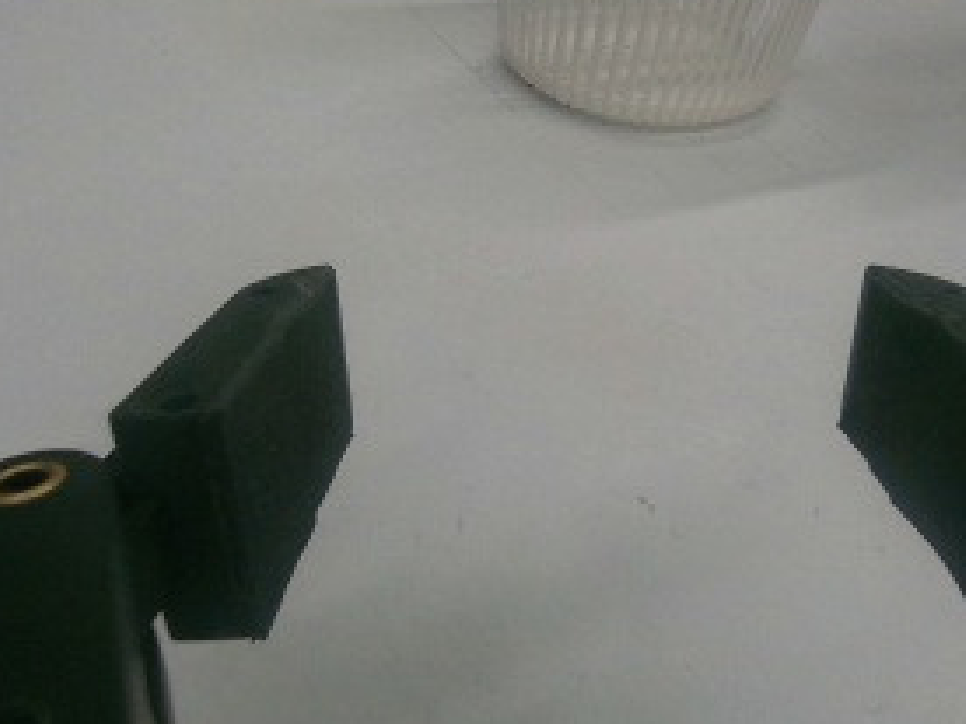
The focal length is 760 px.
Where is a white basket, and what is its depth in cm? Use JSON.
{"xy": [656, 33], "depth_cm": 26.7}
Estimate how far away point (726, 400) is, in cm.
20.1
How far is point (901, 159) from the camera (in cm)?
31.8
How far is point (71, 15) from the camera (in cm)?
28.3
